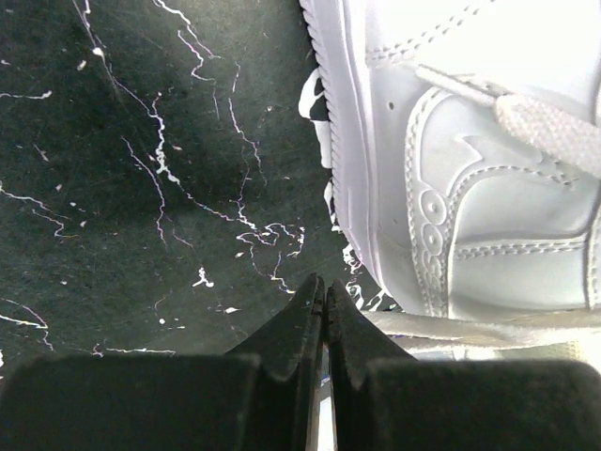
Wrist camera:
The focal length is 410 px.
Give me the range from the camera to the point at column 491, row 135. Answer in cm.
8.9 cm
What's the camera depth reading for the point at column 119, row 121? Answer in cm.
12.2 cm
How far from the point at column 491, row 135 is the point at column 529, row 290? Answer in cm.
4.7 cm
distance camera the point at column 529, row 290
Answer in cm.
10.7 cm
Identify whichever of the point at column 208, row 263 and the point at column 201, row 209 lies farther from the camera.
the point at column 208, row 263
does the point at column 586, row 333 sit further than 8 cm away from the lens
yes
